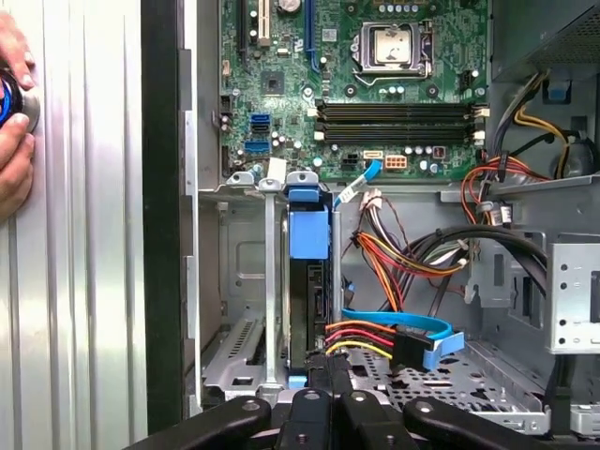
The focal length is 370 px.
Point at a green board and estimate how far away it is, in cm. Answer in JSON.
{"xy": [459, 27], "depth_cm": 34.2}
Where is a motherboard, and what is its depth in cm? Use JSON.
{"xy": [336, 86], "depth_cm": 34.5}
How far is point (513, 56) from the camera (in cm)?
31.6
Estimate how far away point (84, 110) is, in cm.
36.6
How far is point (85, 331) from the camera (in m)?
0.373
